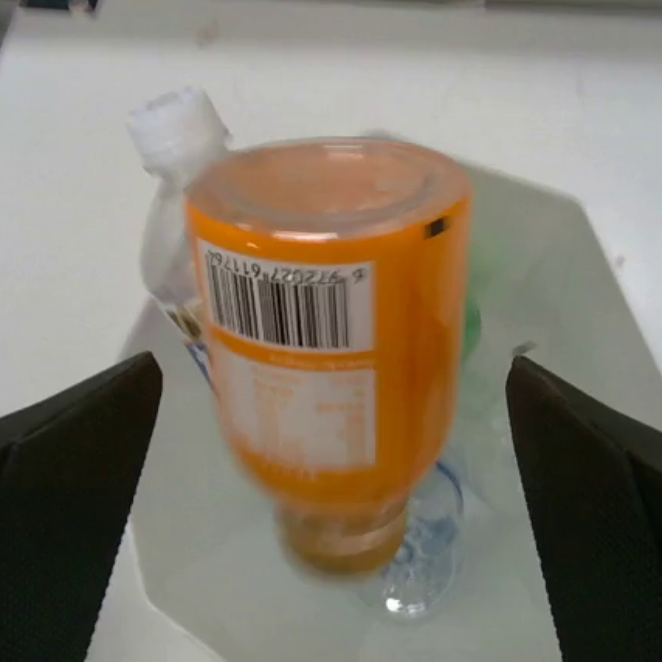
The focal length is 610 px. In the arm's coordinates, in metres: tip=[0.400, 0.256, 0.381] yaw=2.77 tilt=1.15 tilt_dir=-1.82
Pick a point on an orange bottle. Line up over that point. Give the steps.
Orange bottle: pixel (331, 242)
Spot straight below the gripper: (468, 425)
Gap right in the picture ≈ 0.008 m, ignoring height (the point only appears left of the landing spot because of the viewpoint)
Gap up in the picture ≈ 0.023 m
Picture right, in the arm's axes = (cos(yaw), sin(yaw)) = (cos(2.77), sin(2.77)) = (-0.932, 0.363)
Picture up, in the arm's axes = (-sin(yaw), cos(yaw)) = (-0.363, -0.932)
Move = gap right * picture right + gap up * picture up = 0.008 * (-0.932, 0.363) + 0.023 * (-0.363, -0.932) = (-0.016, -0.019) m
Target = tip + move = (0.400, 0.256) + (-0.016, -0.019) = (0.384, 0.237) m
Distance to move = sqrt((-0.016)^2 + (-0.019)^2) = 0.025 m
Lined up to begin with (within 0.02 m)? 0.025 >= 0.02, so no
